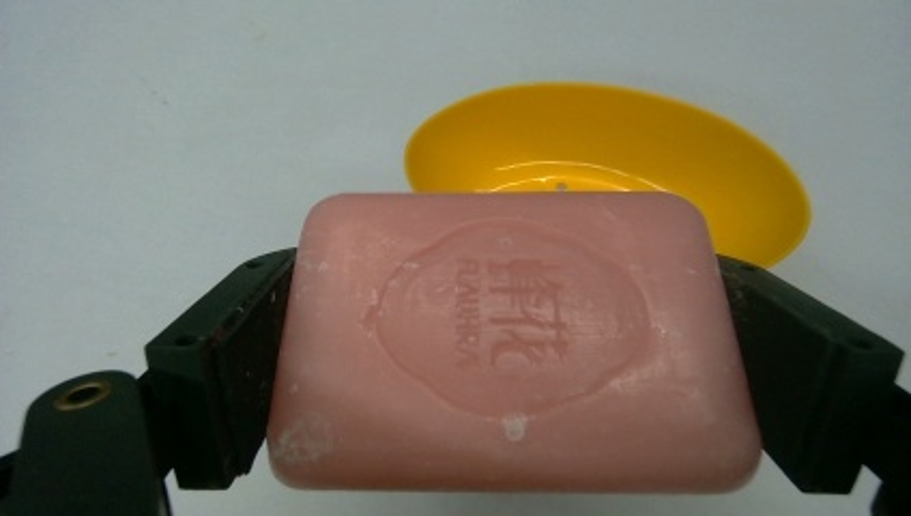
Determine the physical width of the pink soap bar.
A. 4.8 cm
B. 2.9 cm
Answer: A
Next: the shallow yellow dish or the pink soap bar, which is closer to the camera?
A. the shallow yellow dish
B. the pink soap bar
Answer: B
Based on this photo, what's the distance between the shallow yellow dish at (557, 136) and the pink soap bar at (510, 357)?
A. 12.8 cm
B. 22.2 cm
Answer: A
What does the pink soap bar measure lengthwise?
A. 3.5 cm
B. 7.3 cm
C. 15.1 cm
D. 1.7 cm
Answer: B
